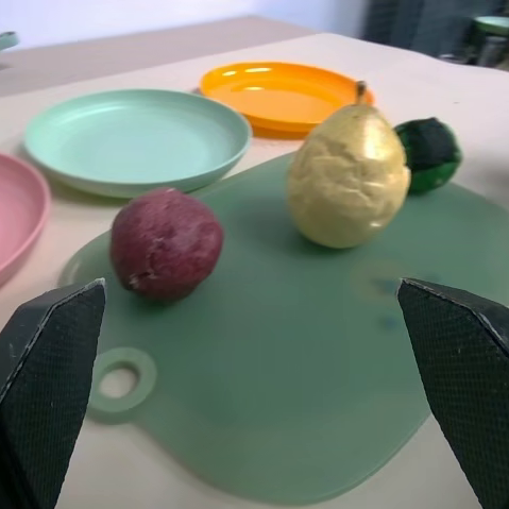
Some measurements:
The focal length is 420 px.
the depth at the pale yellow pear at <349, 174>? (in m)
Around 0.23 meters.

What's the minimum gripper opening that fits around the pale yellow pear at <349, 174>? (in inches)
3 inches or so.

